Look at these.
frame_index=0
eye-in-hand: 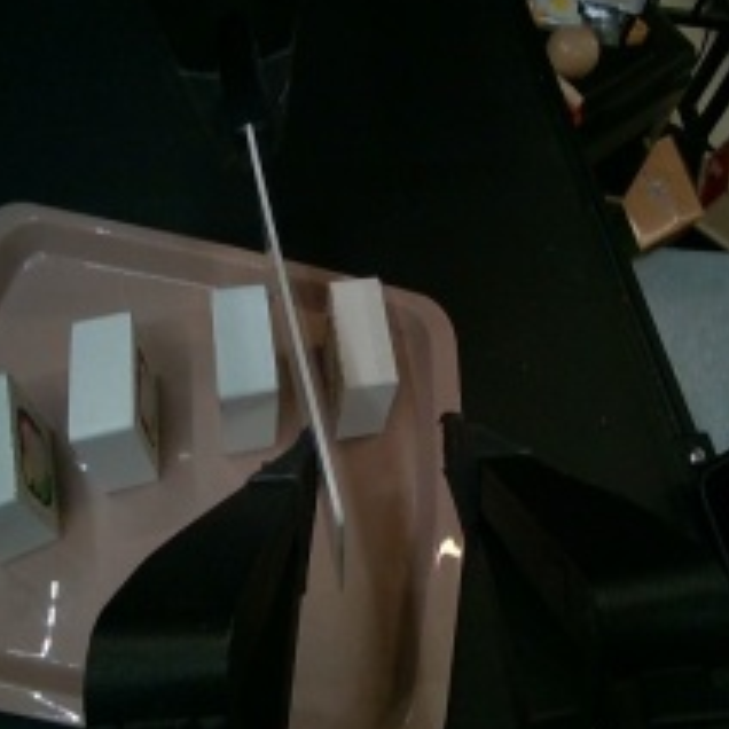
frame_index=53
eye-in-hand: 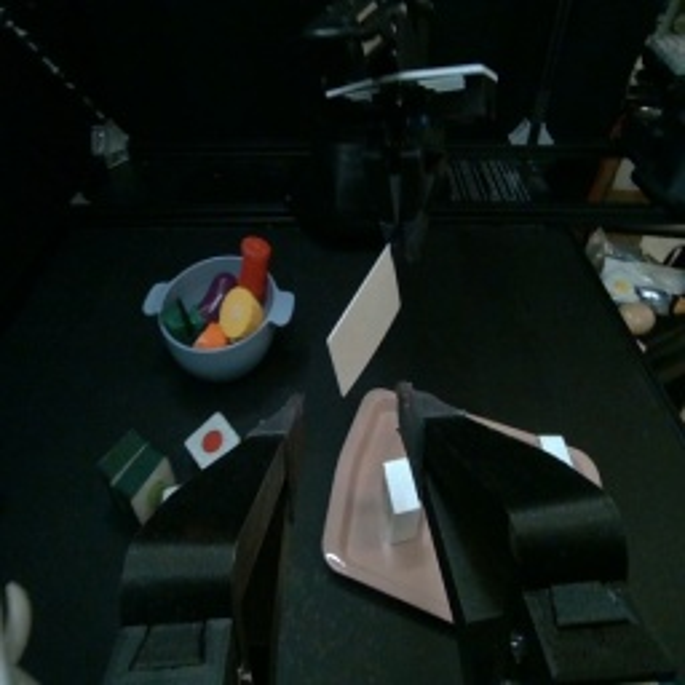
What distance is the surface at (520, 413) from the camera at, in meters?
It's 0.448 m away.
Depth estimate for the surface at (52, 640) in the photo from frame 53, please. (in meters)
Depth: 0.325 m.
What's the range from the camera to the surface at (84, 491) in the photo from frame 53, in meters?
About 0.397 m from the camera.
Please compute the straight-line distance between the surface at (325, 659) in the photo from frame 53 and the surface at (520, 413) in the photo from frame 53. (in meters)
0.272 m or so.
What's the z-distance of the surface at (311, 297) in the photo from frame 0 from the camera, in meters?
Around 0.290 m.
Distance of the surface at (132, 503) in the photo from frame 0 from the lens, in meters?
Close to 0.239 m.
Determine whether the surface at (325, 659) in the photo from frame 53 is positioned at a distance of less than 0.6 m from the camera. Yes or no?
Yes.
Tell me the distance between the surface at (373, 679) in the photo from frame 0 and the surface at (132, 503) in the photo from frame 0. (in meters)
About 0.120 m, straight-line.
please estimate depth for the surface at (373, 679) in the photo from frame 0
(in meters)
The depth is 0.227 m.
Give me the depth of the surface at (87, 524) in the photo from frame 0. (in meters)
Roughly 0.233 m.
